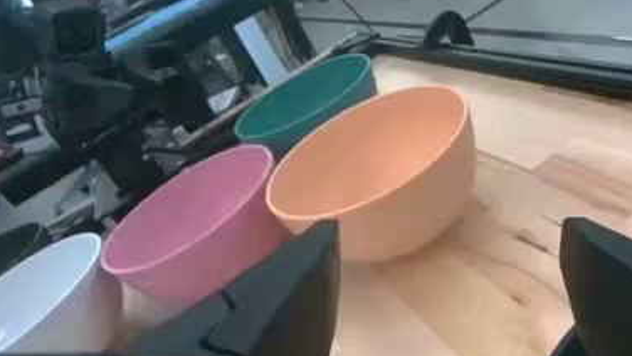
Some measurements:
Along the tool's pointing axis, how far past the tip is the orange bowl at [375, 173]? About 30.6 cm.
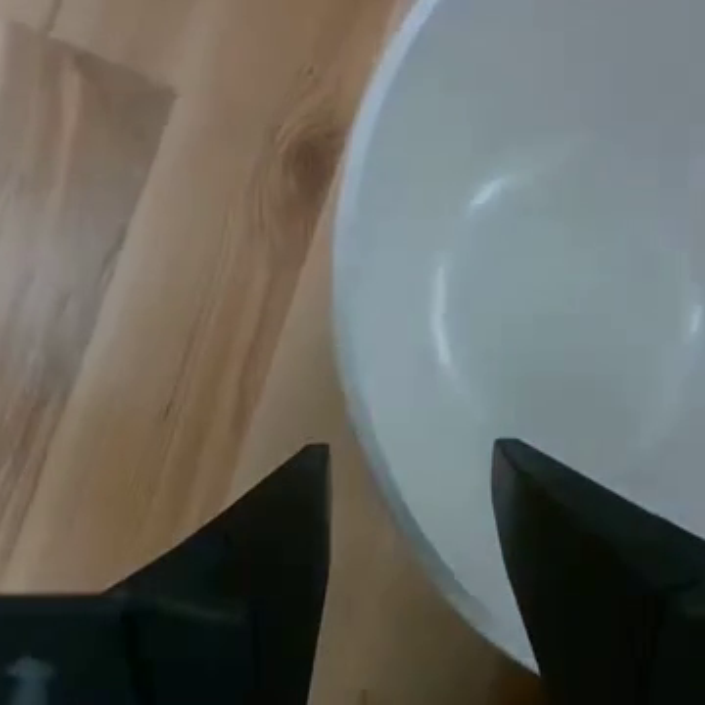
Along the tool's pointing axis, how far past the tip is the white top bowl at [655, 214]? About 7.6 cm.
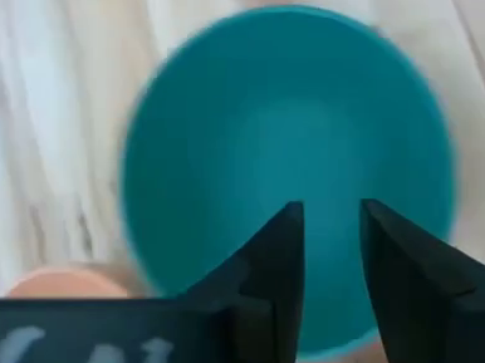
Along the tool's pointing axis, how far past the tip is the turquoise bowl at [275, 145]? About 13.3 cm.
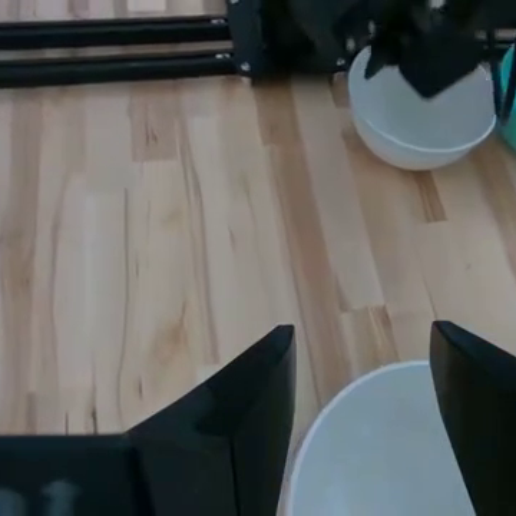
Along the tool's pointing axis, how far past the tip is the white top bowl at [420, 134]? About 42.3 cm.
